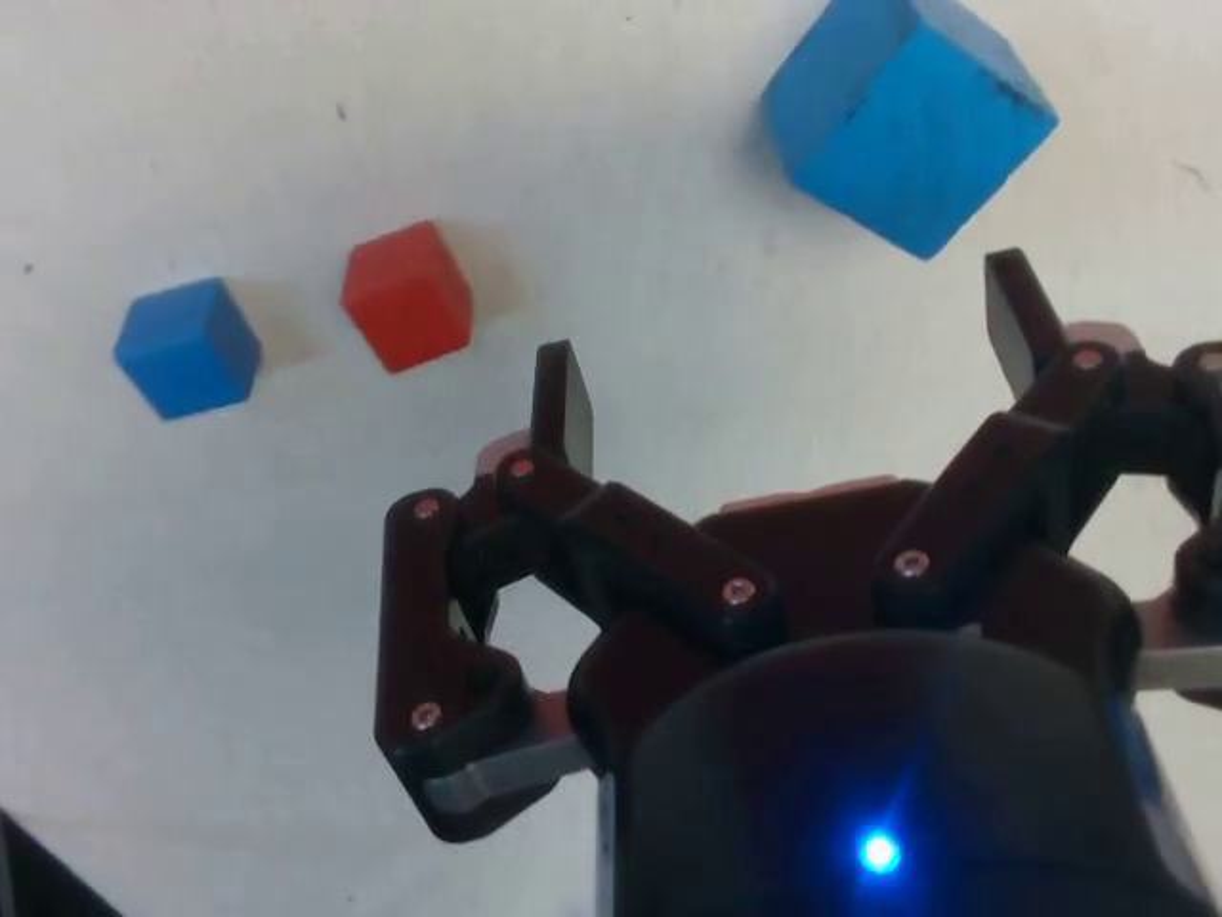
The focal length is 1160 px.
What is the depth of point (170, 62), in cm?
31.8
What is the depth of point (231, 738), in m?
0.533
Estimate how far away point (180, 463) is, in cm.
41.7
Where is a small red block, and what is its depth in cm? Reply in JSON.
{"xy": [405, 285], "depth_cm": 33.4}
